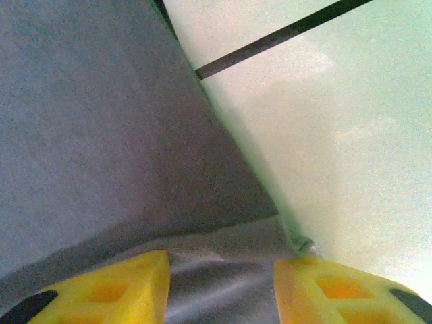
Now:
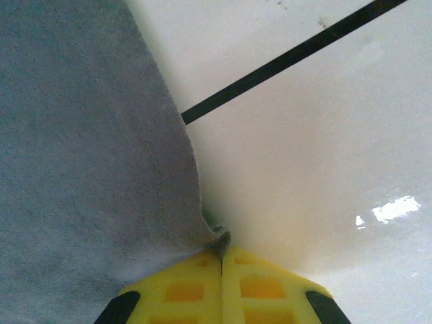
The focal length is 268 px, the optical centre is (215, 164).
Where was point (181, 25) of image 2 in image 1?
out of view
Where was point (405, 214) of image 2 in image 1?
out of view
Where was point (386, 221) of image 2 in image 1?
out of view
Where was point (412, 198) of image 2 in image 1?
out of view
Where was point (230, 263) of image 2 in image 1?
on the gripper
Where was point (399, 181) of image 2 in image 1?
out of view
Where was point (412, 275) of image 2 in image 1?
out of view
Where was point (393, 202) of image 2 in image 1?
out of view
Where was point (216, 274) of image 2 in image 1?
on the gripper
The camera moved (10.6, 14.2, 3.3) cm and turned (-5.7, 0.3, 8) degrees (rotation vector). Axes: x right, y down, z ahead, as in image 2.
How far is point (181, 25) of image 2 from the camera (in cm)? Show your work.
In image 1: out of view, so can't triangulate
Depth by eye ≈ 7.7 cm
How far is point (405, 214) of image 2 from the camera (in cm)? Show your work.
In image 1: out of view, so can't triangulate
Depth by eye ≈ 7.9 cm
